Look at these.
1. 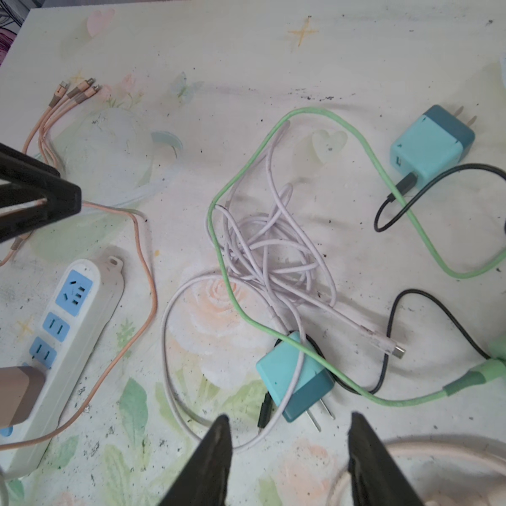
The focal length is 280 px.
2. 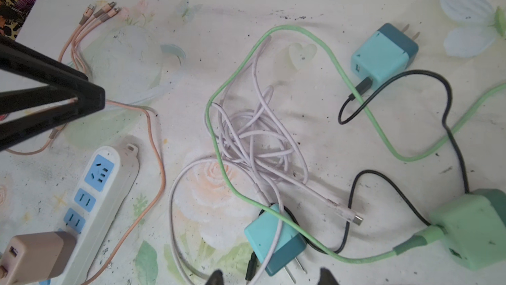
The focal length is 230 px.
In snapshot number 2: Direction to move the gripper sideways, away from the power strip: right.
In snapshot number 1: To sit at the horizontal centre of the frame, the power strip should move right.
